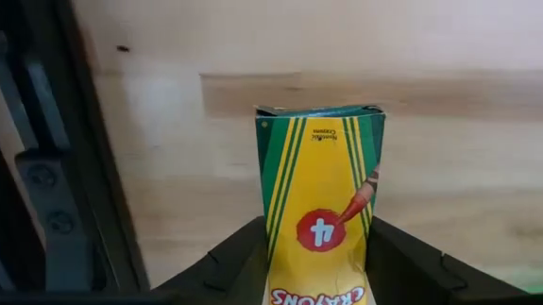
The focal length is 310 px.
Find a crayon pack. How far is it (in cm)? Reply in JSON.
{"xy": [318, 143], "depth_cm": 8.3}
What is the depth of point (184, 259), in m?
0.157
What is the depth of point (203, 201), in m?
0.141
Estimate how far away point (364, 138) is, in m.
0.083
